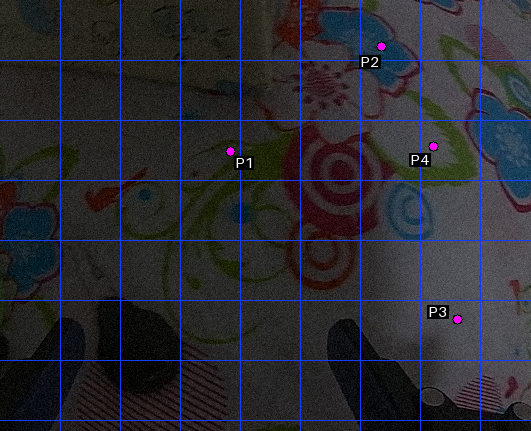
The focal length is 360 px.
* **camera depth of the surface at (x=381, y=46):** 19.7 centimetres
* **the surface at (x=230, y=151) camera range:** 15.6 centimetres
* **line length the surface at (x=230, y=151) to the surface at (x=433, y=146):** 10.5 centimetres
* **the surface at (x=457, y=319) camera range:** 13.7 centimetres
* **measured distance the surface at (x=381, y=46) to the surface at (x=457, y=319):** 16.1 centimetres
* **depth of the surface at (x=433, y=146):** 17.0 centimetres
